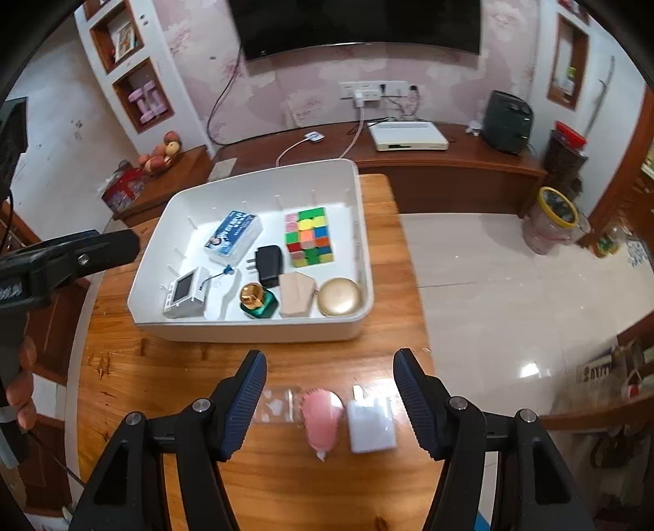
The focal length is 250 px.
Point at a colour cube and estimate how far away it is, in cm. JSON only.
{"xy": [307, 233], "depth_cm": 29.7}
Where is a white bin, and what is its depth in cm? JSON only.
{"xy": [276, 192], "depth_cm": 36.4}
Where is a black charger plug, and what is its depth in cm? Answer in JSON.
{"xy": [269, 259], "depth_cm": 32.4}
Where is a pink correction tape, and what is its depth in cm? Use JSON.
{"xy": [321, 408], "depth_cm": 23.6}
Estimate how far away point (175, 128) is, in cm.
89.3
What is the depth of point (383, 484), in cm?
20.1
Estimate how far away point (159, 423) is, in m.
0.063
